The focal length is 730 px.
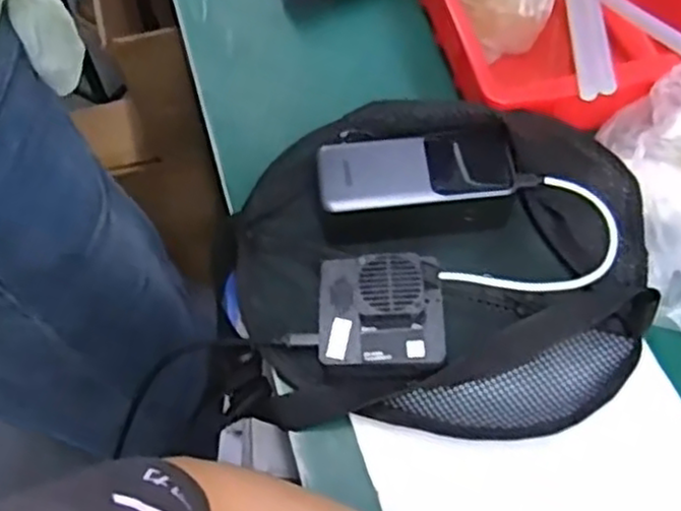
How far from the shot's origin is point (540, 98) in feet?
1.606

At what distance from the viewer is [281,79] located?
60.7cm

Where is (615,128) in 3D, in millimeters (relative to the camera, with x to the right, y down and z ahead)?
(195, -90, 519)

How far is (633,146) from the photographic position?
20.24 inches

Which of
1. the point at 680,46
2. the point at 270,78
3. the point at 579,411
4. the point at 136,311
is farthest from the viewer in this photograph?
the point at 136,311

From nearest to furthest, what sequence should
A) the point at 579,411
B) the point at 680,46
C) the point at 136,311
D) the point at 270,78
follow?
the point at 579,411 → the point at 680,46 → the point at 270,78 → the point at 136,311

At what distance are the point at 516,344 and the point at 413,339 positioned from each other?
0.229ft

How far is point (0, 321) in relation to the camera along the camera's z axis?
57.0 centimetres

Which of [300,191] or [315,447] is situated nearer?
[315,447]

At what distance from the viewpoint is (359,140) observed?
0.507 metres

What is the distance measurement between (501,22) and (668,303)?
0.235m

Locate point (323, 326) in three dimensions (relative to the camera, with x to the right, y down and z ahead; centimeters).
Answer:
(-1.0, 4.4, 45.4)

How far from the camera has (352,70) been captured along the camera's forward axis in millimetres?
614

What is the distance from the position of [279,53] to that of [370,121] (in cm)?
15.6

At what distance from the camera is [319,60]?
0.619 m

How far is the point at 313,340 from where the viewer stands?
455 millimetres

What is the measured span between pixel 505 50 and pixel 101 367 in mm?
470

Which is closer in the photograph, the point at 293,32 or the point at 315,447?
the point at 315,447

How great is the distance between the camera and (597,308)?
45.6 cm

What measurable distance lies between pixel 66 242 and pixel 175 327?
221 mm

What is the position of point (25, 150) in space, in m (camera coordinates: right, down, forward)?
(-0.214, -0.071, 0.494)

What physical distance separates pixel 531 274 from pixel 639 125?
13.9cm

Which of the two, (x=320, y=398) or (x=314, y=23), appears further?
(x=314, y=23)
